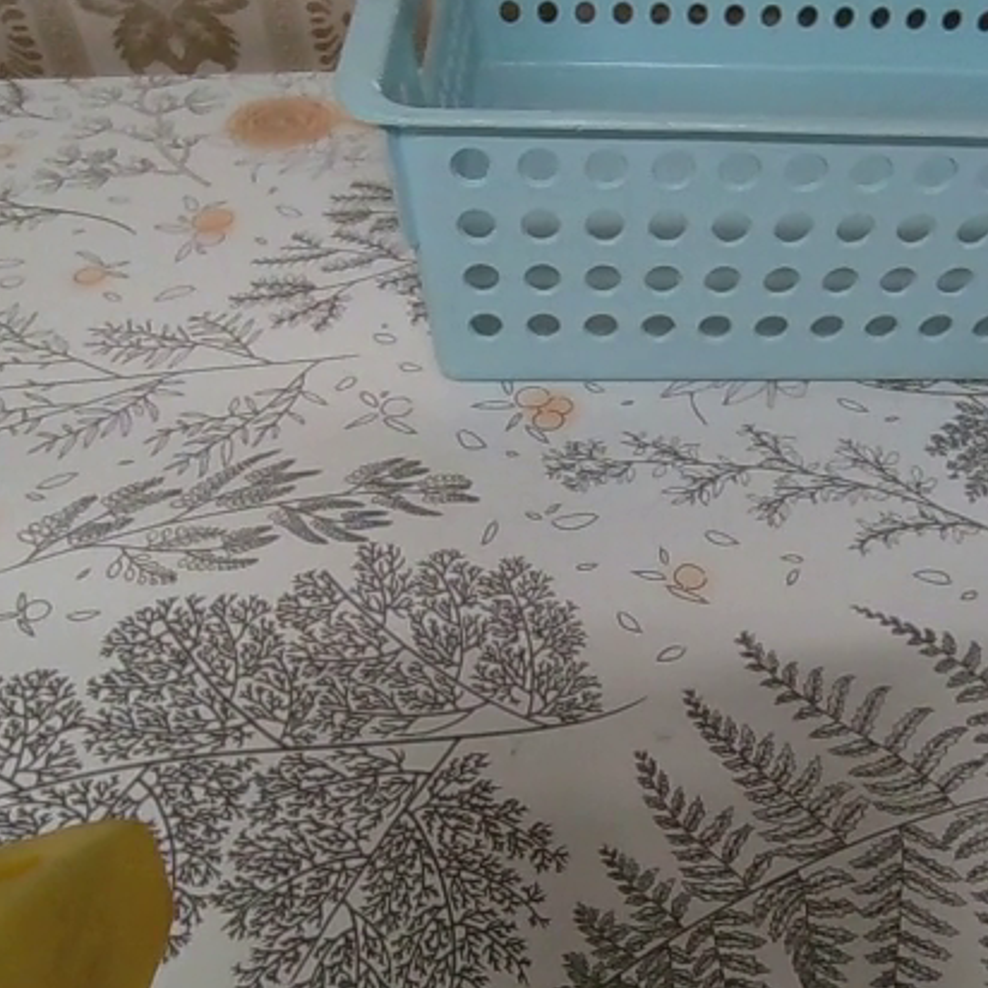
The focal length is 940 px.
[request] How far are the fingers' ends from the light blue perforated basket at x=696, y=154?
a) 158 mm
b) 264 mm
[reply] a
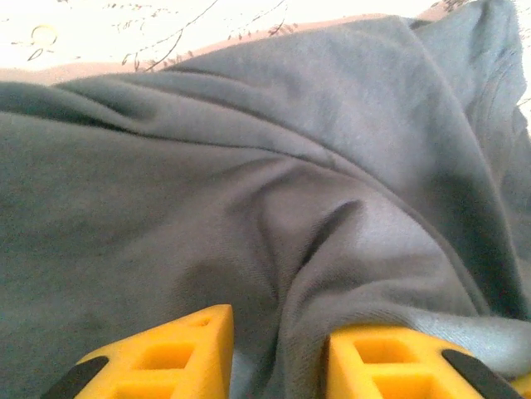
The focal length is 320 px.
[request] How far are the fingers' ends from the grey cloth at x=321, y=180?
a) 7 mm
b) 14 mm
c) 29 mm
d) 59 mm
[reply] d
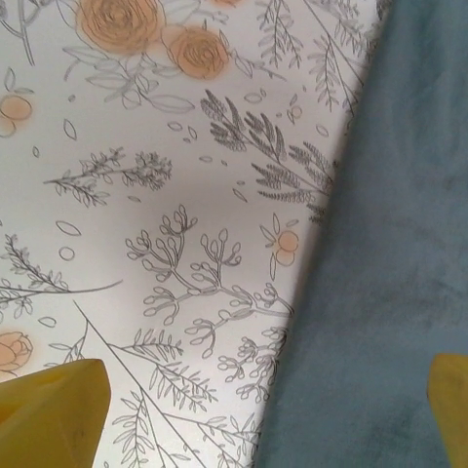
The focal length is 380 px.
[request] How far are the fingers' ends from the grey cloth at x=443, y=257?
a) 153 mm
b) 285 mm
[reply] a
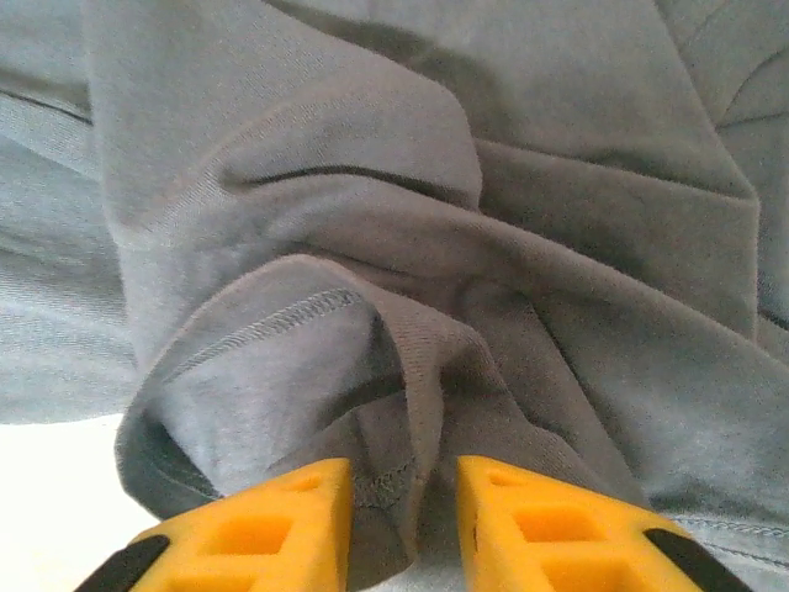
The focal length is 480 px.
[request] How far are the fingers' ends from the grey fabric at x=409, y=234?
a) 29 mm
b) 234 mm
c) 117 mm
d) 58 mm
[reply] d
